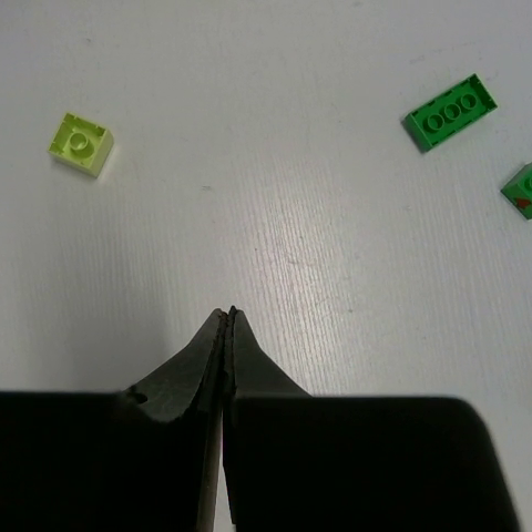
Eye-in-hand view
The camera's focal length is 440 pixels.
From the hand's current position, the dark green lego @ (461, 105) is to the right.
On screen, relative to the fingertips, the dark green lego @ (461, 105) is higher.
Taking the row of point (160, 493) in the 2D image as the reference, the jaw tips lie above it.
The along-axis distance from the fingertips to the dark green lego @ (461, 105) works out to 22.4 centimetres.
